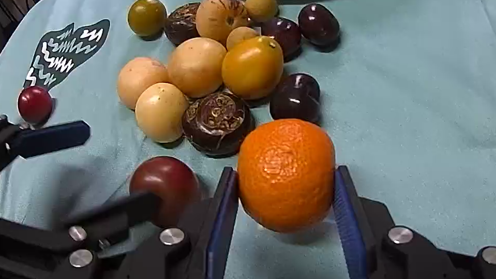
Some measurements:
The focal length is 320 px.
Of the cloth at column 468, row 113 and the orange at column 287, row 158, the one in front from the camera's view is the orange.
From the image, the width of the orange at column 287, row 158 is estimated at 4 cm.
